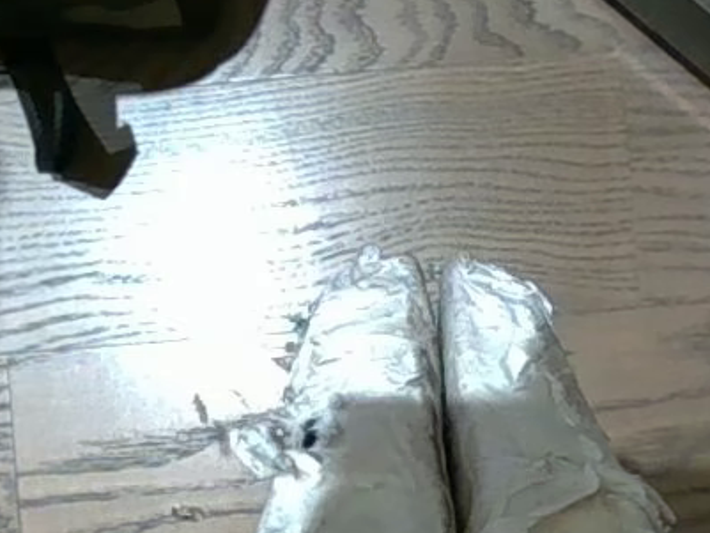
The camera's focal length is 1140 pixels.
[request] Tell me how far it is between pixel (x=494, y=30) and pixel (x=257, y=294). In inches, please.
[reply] roughly 7.3 inches
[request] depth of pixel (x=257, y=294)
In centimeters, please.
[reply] The camera is 59.5 centimeters from pixel (x=257, y=294).
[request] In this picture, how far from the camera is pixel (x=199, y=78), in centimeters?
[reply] Estimated at 60.9 centimeters.
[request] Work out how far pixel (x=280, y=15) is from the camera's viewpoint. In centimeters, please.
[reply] 61.2 centimeters from the camera.
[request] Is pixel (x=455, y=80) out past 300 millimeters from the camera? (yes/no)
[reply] yes
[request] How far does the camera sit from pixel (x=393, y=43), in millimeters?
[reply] The depth is 608 millimeters.
